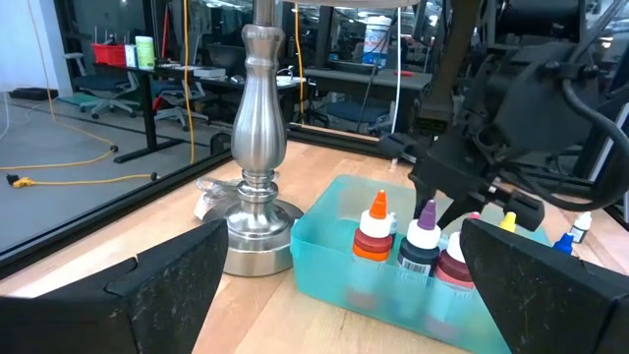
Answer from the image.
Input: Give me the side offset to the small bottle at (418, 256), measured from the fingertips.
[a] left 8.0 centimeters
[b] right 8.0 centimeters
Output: [b] right 8.0 centimeters
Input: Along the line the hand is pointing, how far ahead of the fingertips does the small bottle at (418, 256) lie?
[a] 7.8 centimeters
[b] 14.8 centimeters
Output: [b] 14.8 centimeters
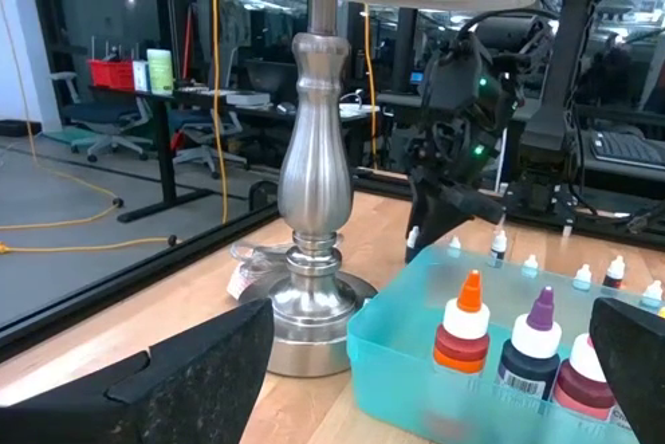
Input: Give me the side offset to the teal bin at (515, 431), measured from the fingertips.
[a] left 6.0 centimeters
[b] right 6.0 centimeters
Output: [b] right 6.0 centimeters
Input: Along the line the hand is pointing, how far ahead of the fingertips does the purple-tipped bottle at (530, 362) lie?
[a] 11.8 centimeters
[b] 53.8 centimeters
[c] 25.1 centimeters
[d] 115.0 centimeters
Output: [a] 11.8 centimeters
